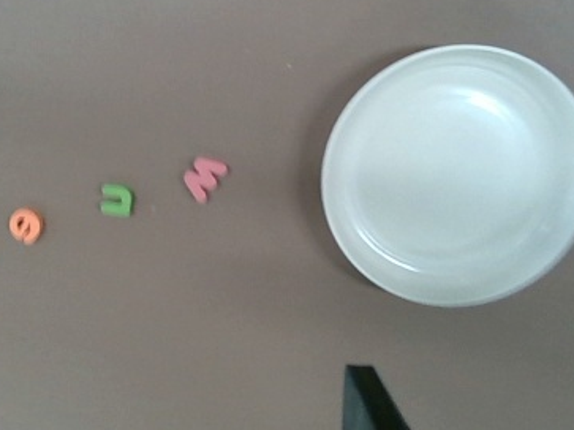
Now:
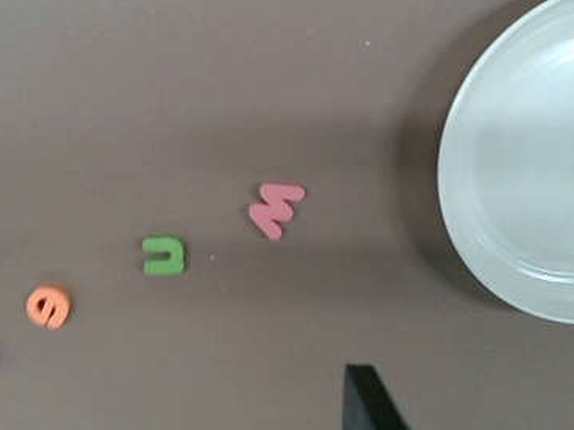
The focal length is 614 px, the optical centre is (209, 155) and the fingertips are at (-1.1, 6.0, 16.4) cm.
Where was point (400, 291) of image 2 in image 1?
[291, 258]
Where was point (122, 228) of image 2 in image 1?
[88, 174]
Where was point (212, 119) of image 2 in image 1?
[166, 103]
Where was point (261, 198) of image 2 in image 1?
[194, 168]
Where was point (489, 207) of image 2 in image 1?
[364, 205]
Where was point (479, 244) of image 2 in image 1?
[352, 231]
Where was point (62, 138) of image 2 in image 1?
[55, 100]
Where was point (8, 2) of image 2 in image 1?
out of view
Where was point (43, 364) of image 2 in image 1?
[16, 271]
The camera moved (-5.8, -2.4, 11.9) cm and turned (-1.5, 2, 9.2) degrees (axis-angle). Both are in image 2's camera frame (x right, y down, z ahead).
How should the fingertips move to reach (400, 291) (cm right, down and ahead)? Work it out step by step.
In image 1: (291, 258)
Lens distortion: small
Corrected for the turn = (291, 258) rotated by (1.5, -2, -9.2) degrees = (283, 229)
Shift in x = 283 - 400 = -117 px
Pixels from centre = 283 - 209 = 74 px
Depth = (focal length * move right - pixels from centre * move ahead) / shift = (614 * (-5.8) - 74 * 11.9) / (-117) = (-3561.2 - 880.6) / (-117) = -4441.8 / (-117) = 38.0 cm
Right of the camera = (x - centre x) * depth / focal length = (400 - 209) * 38.0 / 614 = 11.8 cm
Down from the camera = (y - centre y) * depth / focal length = (291 - 155) * 38.0 / 614 = 8.4 cm
Offset = (right, down, depth) - fingertips = (11.8, 8.4, 38.0) - (-1.1, 6.0, 16.4) = (12.9, 2.4, 21.6) cm
Between the fingers? no
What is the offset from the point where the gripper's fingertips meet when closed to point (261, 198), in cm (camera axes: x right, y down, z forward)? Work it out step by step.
In image 1: (194, 168)
Lens distortion: small
Corrected for the turn = (194, 168) rotated by (1.5, -2, -9.2) degrees = (174, 156)
Shift in x = 174 - 261 = -87 px
Pixels from centre = 174 - 209 = -35 px
Depth = (focal length * move right - pixels from centre * move ahead) / shift = (614 * (-5.8) - (-35) * 11.9) / (-87) = (-3561.2 - (-416.5)) / (-87) = -3144.7 / (-87) = 36.1 cm
Right of the camera = (x - centre x) * depth / focal length = (261 - 209) * 36.1 / 614 = 3.1 cm
Down from the camera = (y - centre y) * depth / focal length = (198 - 155) * 36.1 / 614 = 2.5 cm
Offset = (right, down, depth) - fingertips = (3.1, 2.5, 36.1) - (-1.1, 6.0, 16.4) = (4.2, -3.5, 19.7) cm
Between the fingers? no
